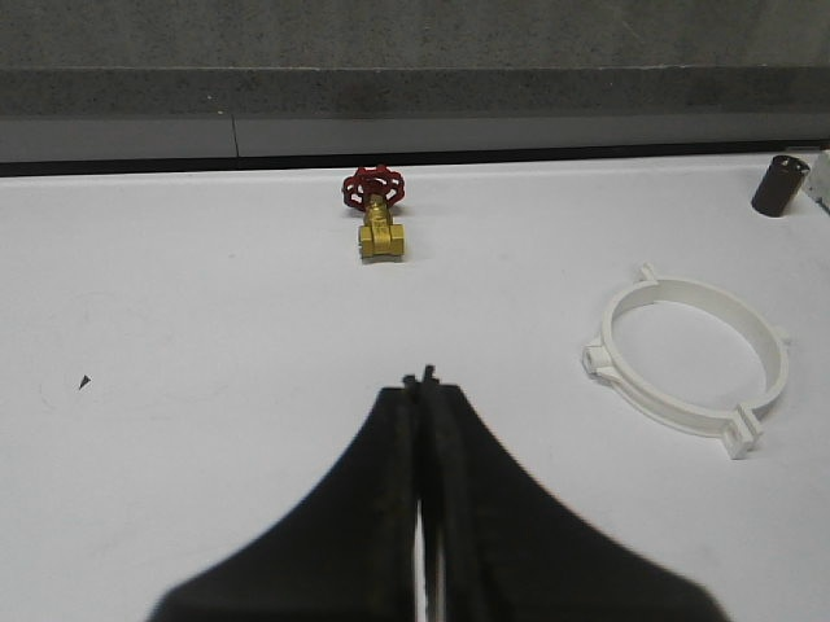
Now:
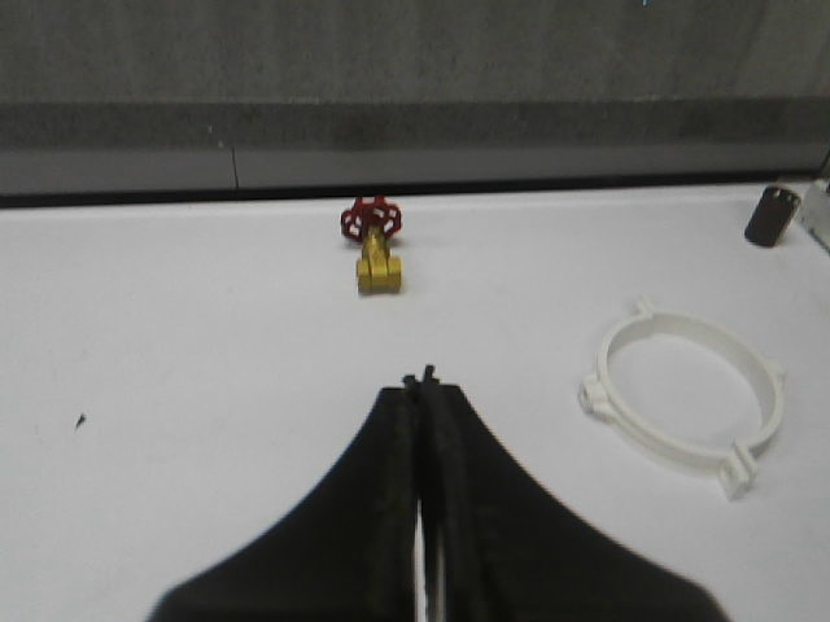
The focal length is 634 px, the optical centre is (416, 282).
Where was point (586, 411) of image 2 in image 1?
[590, 375]
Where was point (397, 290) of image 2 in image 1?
[400, 258]
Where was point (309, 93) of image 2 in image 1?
[310, 61]
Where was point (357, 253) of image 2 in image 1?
[359, 221]
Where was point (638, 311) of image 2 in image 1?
[643, 278]
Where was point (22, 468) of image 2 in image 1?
[25, 430]
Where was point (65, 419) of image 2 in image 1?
[68, 379]
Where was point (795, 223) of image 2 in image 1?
[803, 192]
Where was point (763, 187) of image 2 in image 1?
[771, 156]
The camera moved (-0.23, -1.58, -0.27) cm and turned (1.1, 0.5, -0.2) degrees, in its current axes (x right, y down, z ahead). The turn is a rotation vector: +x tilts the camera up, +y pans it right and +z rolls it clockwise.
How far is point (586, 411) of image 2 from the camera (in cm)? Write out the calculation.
Same point in image 1: (590, 375)
Lens distortion: small
Corrected for the turn = (590, 375) rotated by (-1.1, -0.5, 0.2) degrees = (584, 388)
Parallax in y = 388 − 411 = -23 px
Pixels from centre = 388 − 282 = 106 px
Depth = (focal length × move down − pixels from centre × move ahead) ÷ parallax = (634 × (-1.58) − 106 × (-0.27)) ÷ (-23) = (-1001.72 − (-28.62)) ÷ (-23) = -973.1 ÷ (-23) = 42.3 cm
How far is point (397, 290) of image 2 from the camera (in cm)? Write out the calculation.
Same point in image 1: (400, 258)
Lens distortion: small
Corrected for the turn = (400, 258) rotated by (-1.1, -0.5, 0.2) degrees = (395, 270)
Parallax in y = 270 − 290 = -20 px
Pixels from centre = 270 − 282 = -12 px
Depth = (focal length × move down − pixels from centre × move ahead) ÷ parallax = (634 × (-1.58) − (-12) × (-0.27)) ÷ (-20) = (-1001.72 − 3.24) ÷ (-20) = -1004.96 ÷ (-20) = 50.2 cm
